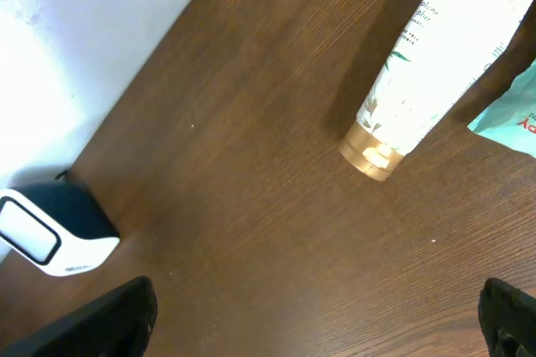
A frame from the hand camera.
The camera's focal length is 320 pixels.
Swinging the camera right or left would put the tube at (459, 31) farther from the centre of view. Which is it? Answer: left
Is the tube at (459, 31) lost if only the right half of the frame is kept? Answer: no
